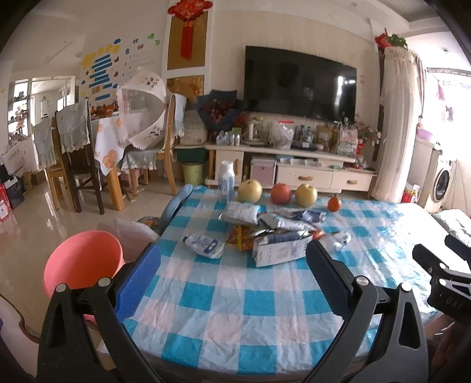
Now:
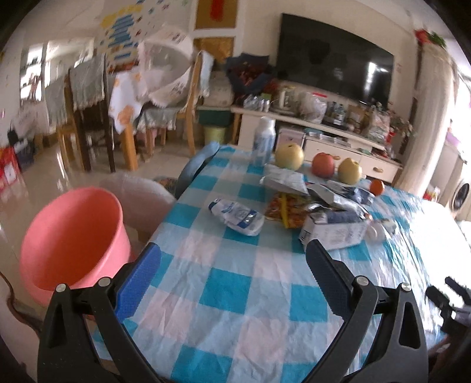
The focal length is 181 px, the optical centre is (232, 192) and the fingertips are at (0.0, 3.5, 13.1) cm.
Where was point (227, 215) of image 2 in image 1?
[196, 245]
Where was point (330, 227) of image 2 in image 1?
[273, 246]
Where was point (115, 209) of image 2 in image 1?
[116, 247]
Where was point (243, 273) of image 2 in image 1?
[209, 284]
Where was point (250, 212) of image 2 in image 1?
[213, 241]
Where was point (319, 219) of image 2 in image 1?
[262, 241]
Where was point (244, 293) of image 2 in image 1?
[209, 297]
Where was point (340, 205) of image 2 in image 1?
[285, 228]
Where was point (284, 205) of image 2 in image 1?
[240, 233]
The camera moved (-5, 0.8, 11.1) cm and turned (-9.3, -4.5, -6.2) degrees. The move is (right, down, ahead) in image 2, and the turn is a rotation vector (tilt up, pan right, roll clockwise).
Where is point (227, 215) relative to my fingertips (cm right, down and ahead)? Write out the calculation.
Match in image 1: (196, 245)
Lens distortion: too large to triangulate
Depth ≈ 29.4 cm
Right of the camera = (x - centre x) × depth / focal length = (227 - 232) × 29.4 / 181 = -0.8 cm
Down from the camera = (y - centre y) × depth / focal length = (215 - 192) × 29.4 / 181 = 3.7 cm
Offset = (right, down, depth) - fingertips = (-0.8, 3.7, 29.4) - (0.0, 3.5, 13.1) = (-0.8, 0.2, 16.3) cm
Between the fingers? no
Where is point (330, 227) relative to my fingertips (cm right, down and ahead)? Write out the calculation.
Match in image 1: (273, 246)
Lens distortion: too large to triangulate
Depth ≈ 24.1 cm
Right of the camera ≈ 14.8 cm
Down from the camera ≈ 5.3 cm
Offset = (right, down, depth) - fingertips = (14.8, 5.3, 24.1) - (0.0, 3.5, 13.1) = (14.8, 1.8, 11.0) cm
Between the fingers? no
